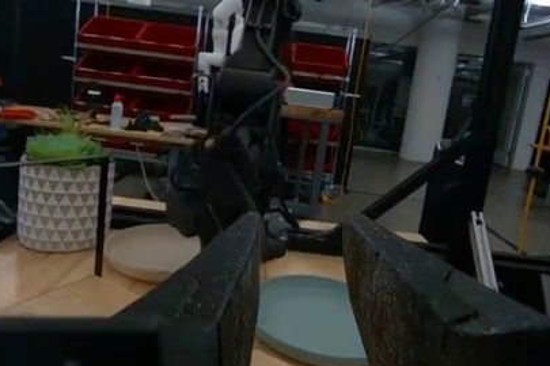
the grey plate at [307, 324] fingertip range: 44.7 centimeters
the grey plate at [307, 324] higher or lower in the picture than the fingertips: lower
